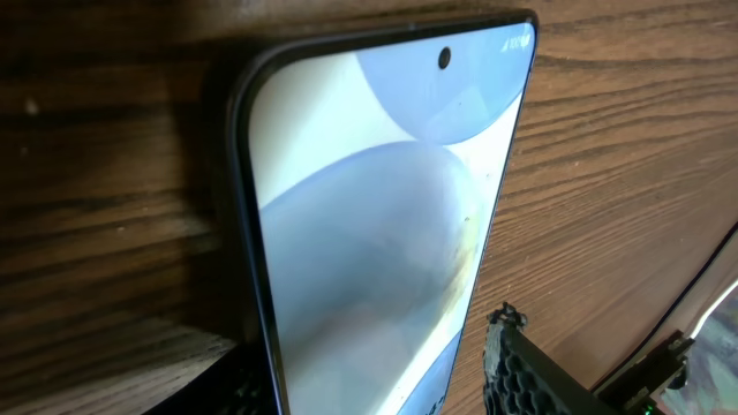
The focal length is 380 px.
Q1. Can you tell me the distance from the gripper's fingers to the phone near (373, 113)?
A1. 59 millimetres in a straight line.

